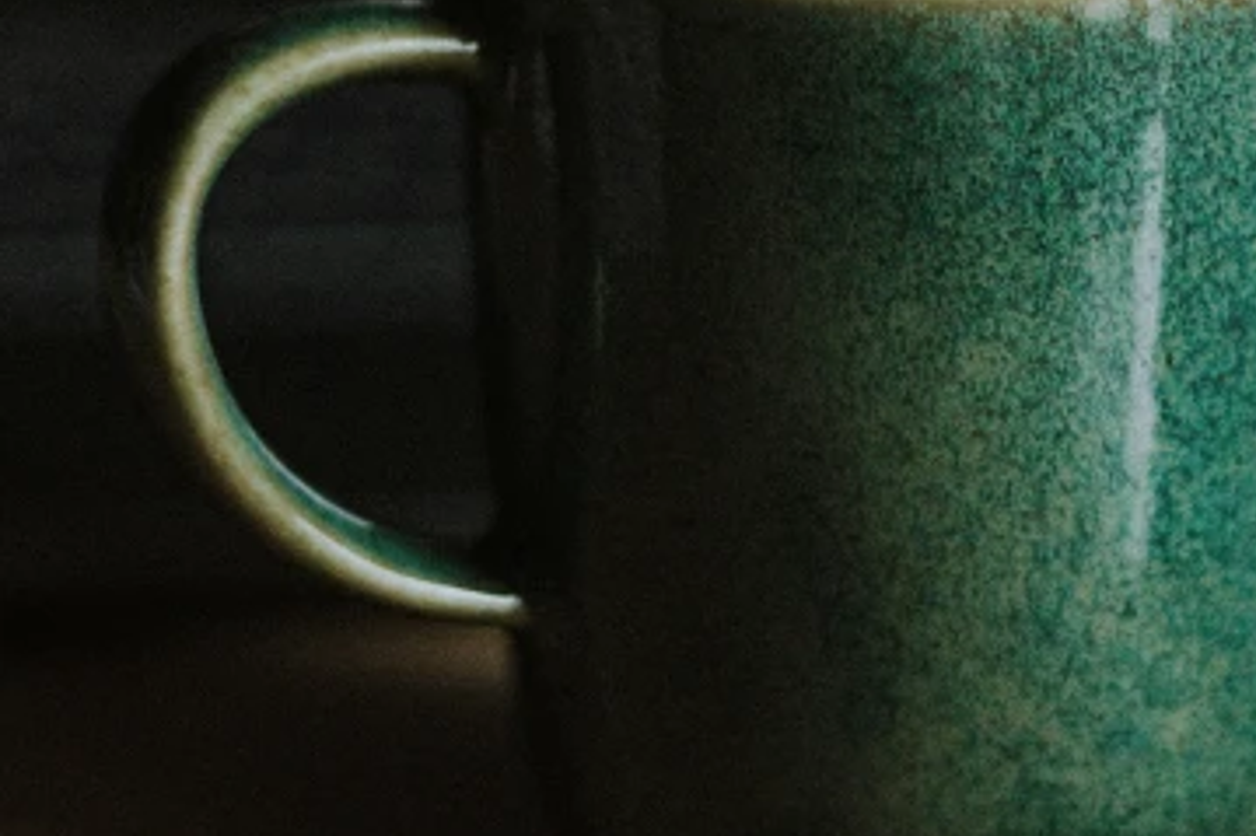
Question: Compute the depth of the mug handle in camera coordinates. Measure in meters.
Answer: 0.401 metres

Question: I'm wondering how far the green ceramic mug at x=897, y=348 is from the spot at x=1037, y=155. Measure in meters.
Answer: 0.020 metres

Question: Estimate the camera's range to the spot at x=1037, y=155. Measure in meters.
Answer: 0.388 metres

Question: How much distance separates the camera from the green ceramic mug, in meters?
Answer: 0.392 metres

